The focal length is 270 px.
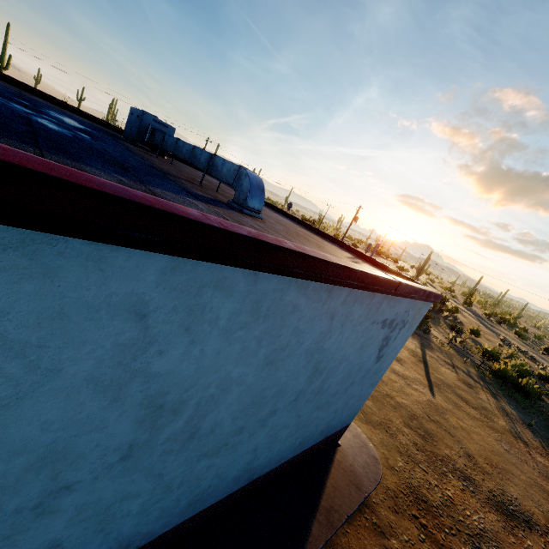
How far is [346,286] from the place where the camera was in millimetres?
3379

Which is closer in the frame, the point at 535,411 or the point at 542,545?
the point at 542,545

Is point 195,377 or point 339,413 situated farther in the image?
point 339,413

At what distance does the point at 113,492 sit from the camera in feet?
8.58

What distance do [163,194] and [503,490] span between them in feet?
45.4

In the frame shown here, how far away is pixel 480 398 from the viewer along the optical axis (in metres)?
17.0

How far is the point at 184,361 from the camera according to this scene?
2334 mm

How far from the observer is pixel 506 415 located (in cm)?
1633

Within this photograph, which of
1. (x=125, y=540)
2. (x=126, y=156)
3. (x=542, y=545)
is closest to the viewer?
(x=125, y=540)

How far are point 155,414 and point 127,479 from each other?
2.78ft

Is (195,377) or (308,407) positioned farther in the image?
(308,407)

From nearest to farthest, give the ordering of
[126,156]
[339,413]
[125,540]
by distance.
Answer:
[125,540], [126,156], [339,413]

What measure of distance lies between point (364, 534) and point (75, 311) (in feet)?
24.5

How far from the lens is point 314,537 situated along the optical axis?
17.4 ft

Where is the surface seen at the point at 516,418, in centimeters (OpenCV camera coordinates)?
(1472, 873, 1667)

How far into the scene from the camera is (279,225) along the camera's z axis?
18.8ft

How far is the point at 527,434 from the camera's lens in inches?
598

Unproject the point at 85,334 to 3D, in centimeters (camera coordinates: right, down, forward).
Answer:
(-115, 36, 167)

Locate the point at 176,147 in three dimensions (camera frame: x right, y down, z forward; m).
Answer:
(-2.49, -3.23, 6.95)

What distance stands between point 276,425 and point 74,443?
9.78 feet

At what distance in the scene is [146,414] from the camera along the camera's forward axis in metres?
2.36

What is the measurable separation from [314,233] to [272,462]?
5.95 m

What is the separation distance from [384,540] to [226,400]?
5.95 metres
